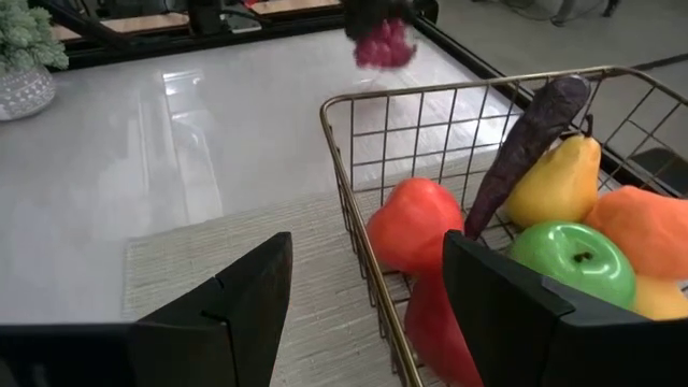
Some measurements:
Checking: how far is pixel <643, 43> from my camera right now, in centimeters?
It's about 251.9 centimetres away.
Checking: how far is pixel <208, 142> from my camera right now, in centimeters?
It's about 41.2 centimetres away.
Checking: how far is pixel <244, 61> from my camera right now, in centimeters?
It's about 54.7 centimetres away.
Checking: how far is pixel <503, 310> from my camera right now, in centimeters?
It's about 7.4 centimetres away.
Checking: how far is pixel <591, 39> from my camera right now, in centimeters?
It's about 257.2 centimetres away.
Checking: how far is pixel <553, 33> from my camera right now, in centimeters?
It's about 262.9 centimetres away.
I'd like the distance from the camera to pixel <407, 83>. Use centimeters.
The camera is 51.4 centimetres from pixel <407, 83>.
